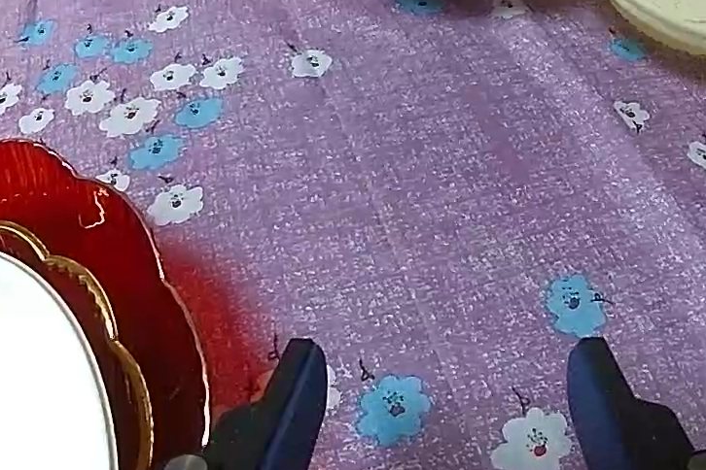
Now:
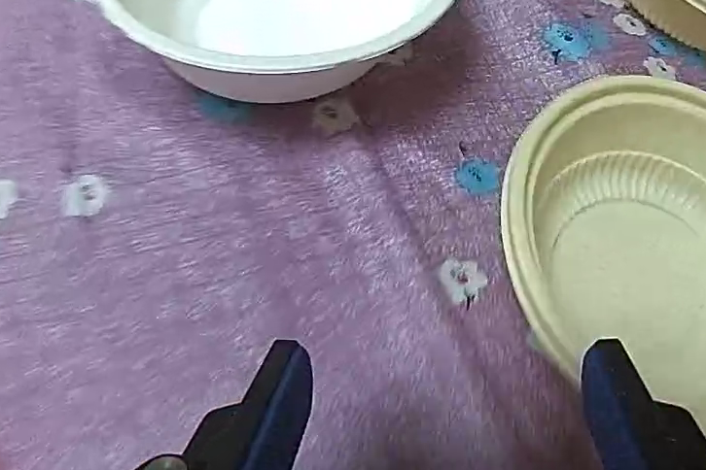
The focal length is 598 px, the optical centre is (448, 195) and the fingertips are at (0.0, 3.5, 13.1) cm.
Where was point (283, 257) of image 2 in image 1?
[487, 98]
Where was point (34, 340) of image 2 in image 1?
[271, 164]
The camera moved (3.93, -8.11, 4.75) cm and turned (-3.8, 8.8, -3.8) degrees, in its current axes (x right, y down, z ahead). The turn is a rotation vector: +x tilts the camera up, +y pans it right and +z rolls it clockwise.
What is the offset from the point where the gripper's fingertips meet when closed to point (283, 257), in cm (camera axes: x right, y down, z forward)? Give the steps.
Same point in image 1: (487, 98)
Lens distortion: small
Without the rotation = (487, 98) rotated by (3.8, -8.8, 3.8) degrees = (403, 56)
Disparity in y = 56 - 257 = -201 px
Pixels from centre = 56 - 195 = -139 px
Depth = (focal length * move down - pixels from centre * move ahead) / disparity = (598 * (-8.11) - (-139) * 4.75) / (-201) = (-4849.78 - (-660.25)) / (-201) = -4189.53 / (-201) = 20.8 cm
Right of the camera ~ -5.9 cm
Down from the camera ~ 2.2 cm
From the fingertips = (right, down, depth) - fingertips = (-5.9, 2.2, 20.8) - (0.0, 3.5, 13.1) = (-5.9, -1.3, 7.7) cm
Between the fingers? no
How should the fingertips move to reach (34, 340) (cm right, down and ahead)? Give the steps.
Same point in image 1: (271, 164)
Lens distortion: too large to triangulate
Depth ~ 16.2 cm
Right of the camera ~ -13.9 cm
Down from the camera ~ 4.9 cm
From the fingertips = (right, down, depth) - fingertips = (-13.9, 4.9, 16.2) - (0.0, 3.5, 13.1) = (-13.9, 1.4, 3.1) cm
Between the fingers? no
